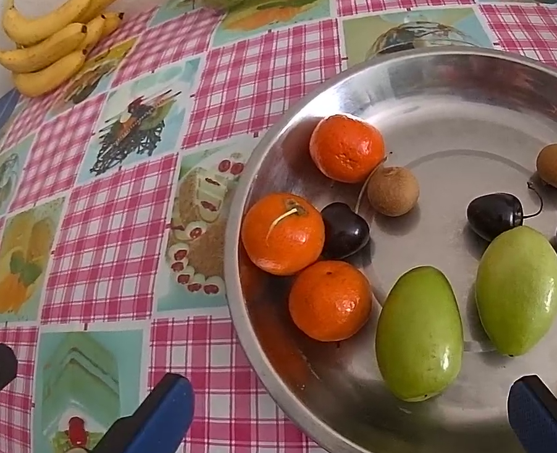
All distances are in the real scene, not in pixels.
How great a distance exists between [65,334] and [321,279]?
0.200 m

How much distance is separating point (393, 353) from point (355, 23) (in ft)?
0.896

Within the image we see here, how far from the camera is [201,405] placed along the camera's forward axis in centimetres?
18.2

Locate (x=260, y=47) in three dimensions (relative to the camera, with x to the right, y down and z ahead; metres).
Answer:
(-0.021, -0.158, 0.312)

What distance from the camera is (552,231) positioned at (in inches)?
6.30

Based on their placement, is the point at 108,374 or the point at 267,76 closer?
the point at 108,374

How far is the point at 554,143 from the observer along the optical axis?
0.163m

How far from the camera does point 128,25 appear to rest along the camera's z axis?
476mm

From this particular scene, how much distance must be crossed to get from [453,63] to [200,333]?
21.8cm

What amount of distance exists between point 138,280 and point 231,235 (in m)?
0.091

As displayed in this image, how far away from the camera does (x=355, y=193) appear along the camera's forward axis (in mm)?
207

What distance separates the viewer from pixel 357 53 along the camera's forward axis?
26.9 cm

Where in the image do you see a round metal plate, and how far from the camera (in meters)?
(464, 89), 0.205 meters

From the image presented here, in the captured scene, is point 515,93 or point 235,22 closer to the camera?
point 515,93

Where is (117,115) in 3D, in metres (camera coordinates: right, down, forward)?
(-0.163, -0.110, 0.343)

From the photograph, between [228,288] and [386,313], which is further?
[228,288]

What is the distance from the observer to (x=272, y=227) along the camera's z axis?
163 millimetres

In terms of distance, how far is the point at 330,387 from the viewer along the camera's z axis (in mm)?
153
